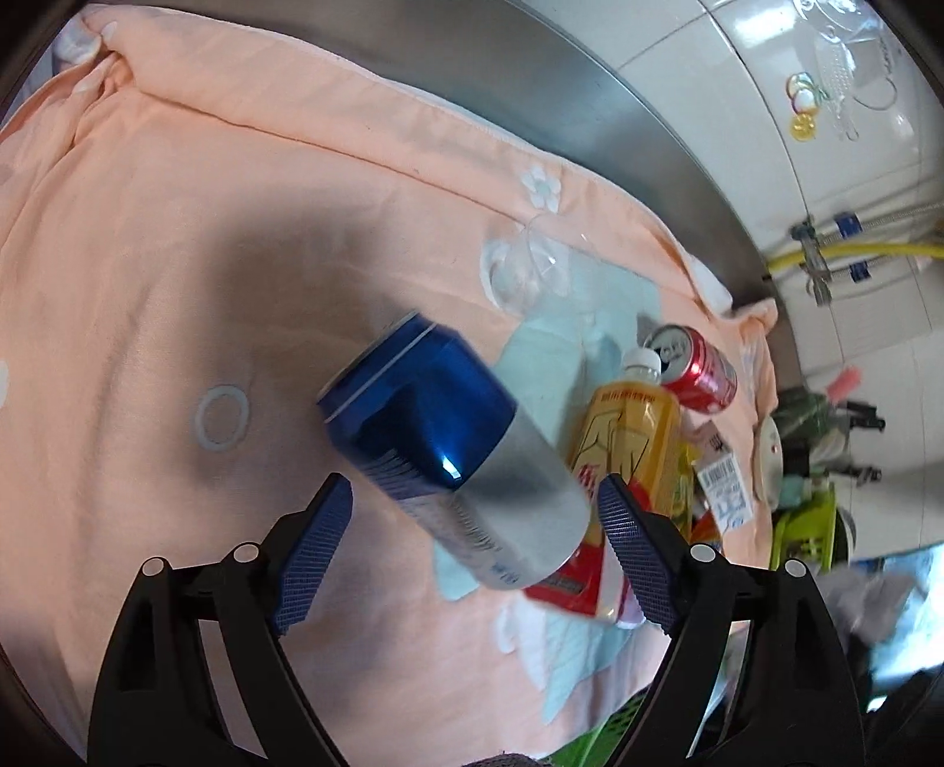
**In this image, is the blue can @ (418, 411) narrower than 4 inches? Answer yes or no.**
Yes.

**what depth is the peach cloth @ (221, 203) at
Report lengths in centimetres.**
14 centimetres.

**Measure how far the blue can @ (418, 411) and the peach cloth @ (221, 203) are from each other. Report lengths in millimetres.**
153 millimetres.

